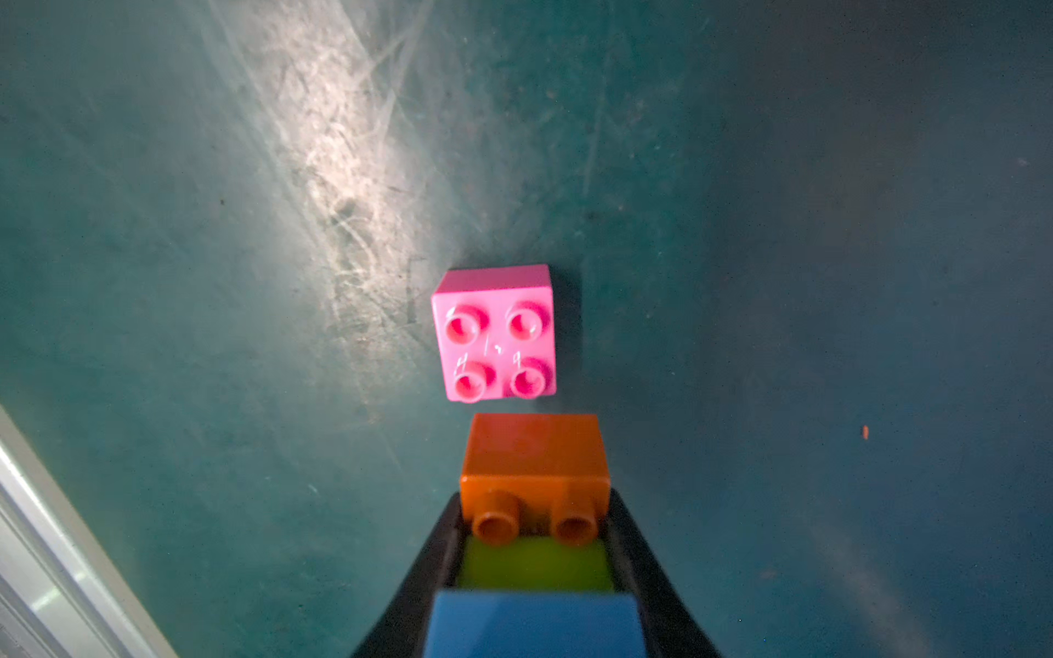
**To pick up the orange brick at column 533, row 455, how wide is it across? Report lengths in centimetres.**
Around 3.1 centimetres.

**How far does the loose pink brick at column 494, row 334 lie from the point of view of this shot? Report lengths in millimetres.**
Around 99 millimetres.

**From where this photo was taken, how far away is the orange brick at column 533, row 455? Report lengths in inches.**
Around 3.2 inches.

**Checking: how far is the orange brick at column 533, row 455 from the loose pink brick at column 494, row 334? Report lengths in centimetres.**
Around 3.1 centimetres.

